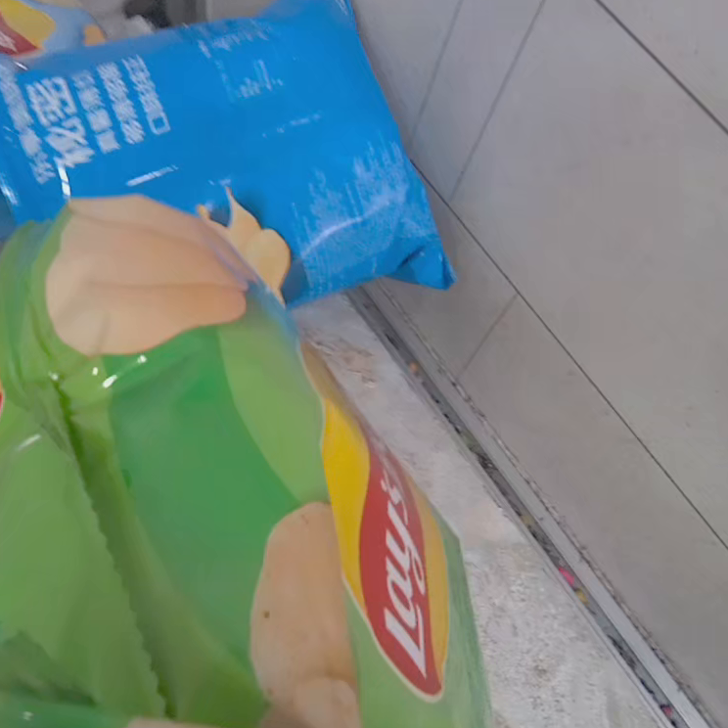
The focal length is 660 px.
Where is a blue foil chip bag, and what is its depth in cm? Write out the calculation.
Location: (232, 118)
Edge pixels: (13, 214), (392, 117)
Size in pixels = √((392 - 13)² + (214 - 117)²) = 391 px
Actual size ≈ 17.9 cm
Depth = focal length · actual size / size in pixels = 660 · 17.9 / 391 = 30.2 cm
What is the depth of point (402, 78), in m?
0.338
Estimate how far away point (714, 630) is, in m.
0.330
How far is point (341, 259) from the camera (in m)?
0.319
